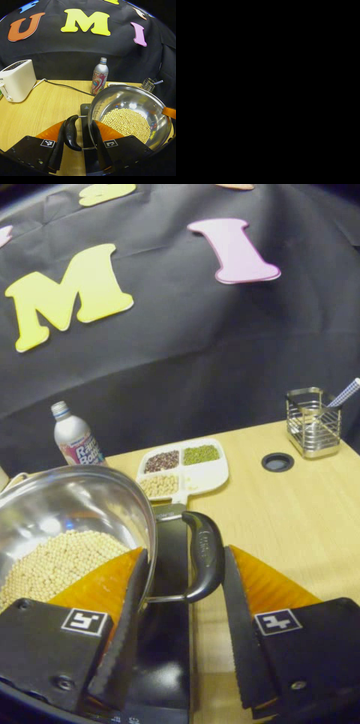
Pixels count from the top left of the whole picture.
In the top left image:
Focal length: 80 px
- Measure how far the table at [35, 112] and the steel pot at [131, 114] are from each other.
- About 32.8 cm.
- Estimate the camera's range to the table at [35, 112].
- About 22.2 cm.
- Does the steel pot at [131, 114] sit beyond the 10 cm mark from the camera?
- Yep.
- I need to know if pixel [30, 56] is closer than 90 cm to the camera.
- Yep.
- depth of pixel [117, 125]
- About 18.0 cm.
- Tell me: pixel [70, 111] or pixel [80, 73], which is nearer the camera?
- Pixel [70, 111].
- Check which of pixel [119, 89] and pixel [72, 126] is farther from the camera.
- Pixel [119, 89].
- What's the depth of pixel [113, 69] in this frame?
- About 56.0 cm.
